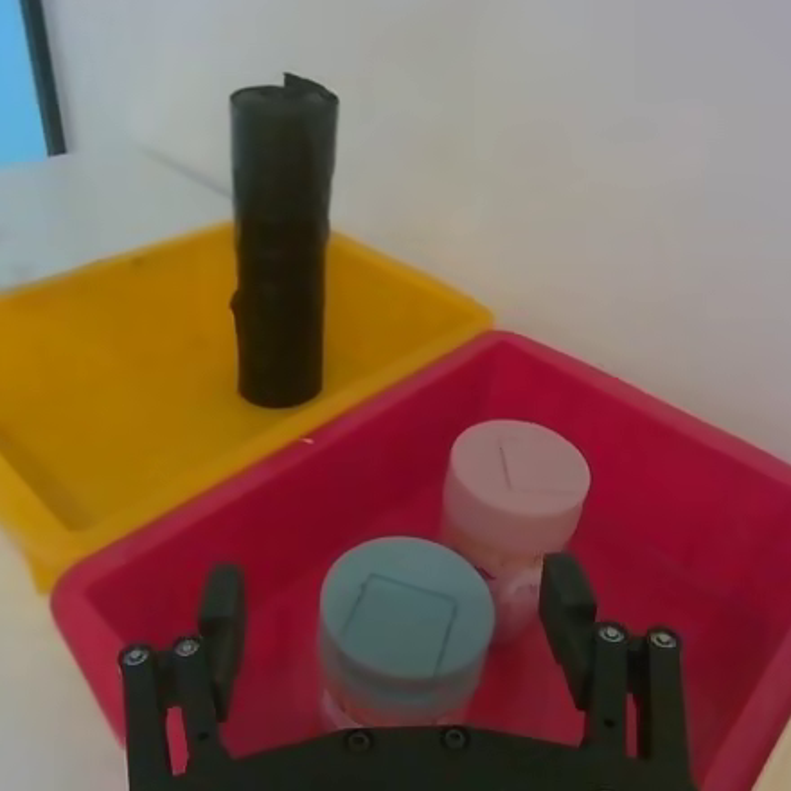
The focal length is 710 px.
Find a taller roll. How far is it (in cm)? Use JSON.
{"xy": [281, 123], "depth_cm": 28.8}
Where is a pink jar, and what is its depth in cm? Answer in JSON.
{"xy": [516, 482], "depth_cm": 24.1}
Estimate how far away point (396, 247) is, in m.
0.47
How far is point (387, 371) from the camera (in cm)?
31.2
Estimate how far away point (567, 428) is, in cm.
32.8
